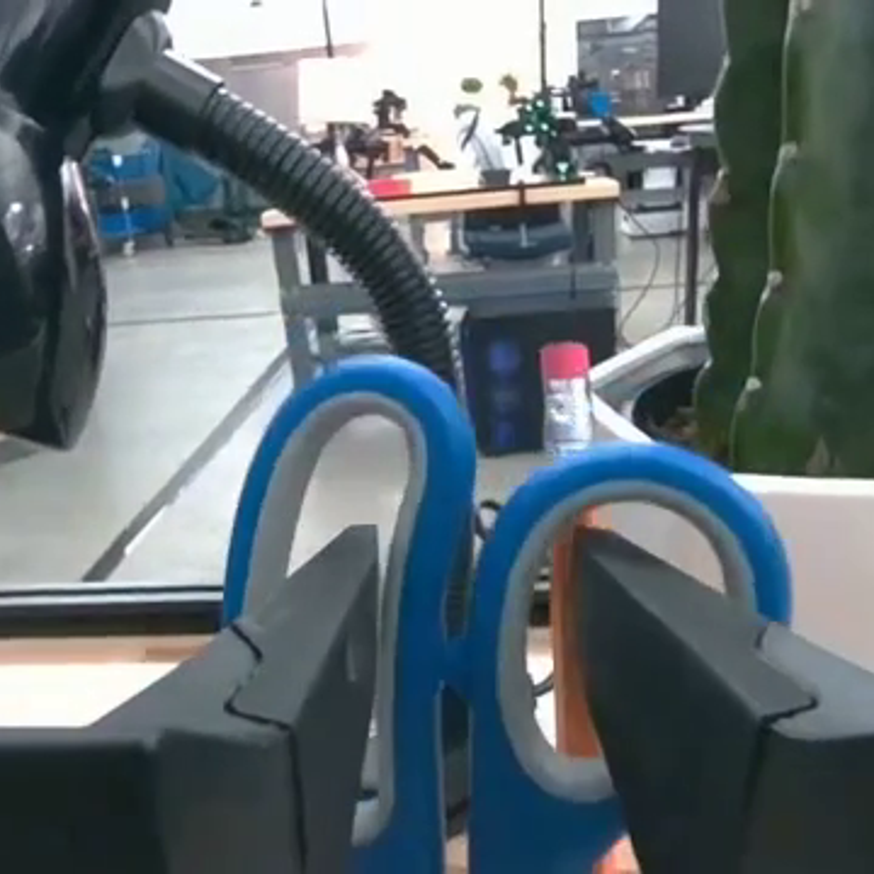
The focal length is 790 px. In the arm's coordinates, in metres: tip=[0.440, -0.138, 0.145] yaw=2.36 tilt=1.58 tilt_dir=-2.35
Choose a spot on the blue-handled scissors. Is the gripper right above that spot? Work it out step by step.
Blue-handled scissors: pixel (486, 586)
Spot straight below the gripper: (491, 566)
Offset right in the picture ≈ -0.001 m
Offset up in the picture ≈ -0.004 m
Picture right, in the arm's axes = (cos(yaw), sin(yaw)) = (cos(2.36), sin(2.36)) = (-0.710, 0.704)
Picture up, in the arm's axes = (-sin(yaw), cos(yaw)) = (-0.704, -0.710)
Move = offset right · picture right + offset up · picture up = -0.001 · (-0.710, 0.704) + (-0.004) · (-0.704, -0.710) = (0.004, 0.002) m
New position = tip + move = (0.440, -0.138) + (0.004, 0.002) = (0.444, -0.136) m
Distance to move = √(0.004² + 0.002²) = 0.004 m
Lined up (within 0.02 m)? 0.004 < 0.02, so yes
